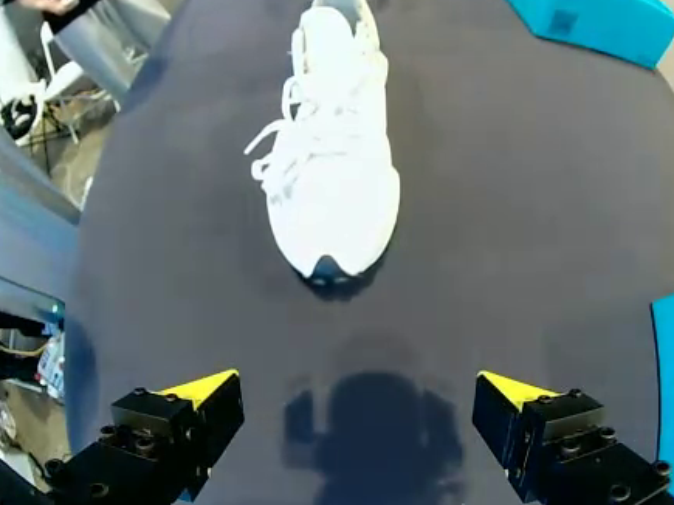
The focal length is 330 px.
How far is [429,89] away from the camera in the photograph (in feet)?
1.053

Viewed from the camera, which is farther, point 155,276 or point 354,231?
point 155,276

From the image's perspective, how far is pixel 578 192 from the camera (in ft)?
0.854

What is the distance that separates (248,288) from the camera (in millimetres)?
268

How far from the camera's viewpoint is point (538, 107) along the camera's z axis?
301 mm

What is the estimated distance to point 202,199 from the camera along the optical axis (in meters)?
0.305

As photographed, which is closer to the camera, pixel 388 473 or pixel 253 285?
pixel 388 473

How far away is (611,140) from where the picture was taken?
27.7 centimetres

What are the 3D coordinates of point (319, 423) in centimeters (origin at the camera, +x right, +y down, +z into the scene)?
(-1.5, 13.1, 22.5)

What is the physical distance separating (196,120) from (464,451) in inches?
17.23

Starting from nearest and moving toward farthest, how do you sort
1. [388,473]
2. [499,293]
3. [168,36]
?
[388,473] < [499,293] < [168,36]

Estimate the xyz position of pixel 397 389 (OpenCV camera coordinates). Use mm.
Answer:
(45, 103, 227)

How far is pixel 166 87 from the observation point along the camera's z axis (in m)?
0.384

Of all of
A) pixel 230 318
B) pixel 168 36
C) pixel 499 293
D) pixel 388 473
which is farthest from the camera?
pixel 168 36

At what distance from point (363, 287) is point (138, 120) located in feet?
1.264

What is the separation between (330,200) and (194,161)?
0.659 feet

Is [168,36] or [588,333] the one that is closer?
[588,333]

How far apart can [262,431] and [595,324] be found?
11.83 inches

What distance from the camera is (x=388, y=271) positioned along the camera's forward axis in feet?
0.849

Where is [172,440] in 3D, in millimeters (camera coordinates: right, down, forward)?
(-44, 48, 67)

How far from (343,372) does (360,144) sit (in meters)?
0.167

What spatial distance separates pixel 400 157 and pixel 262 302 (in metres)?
0.181

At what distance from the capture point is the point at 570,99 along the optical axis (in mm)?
302
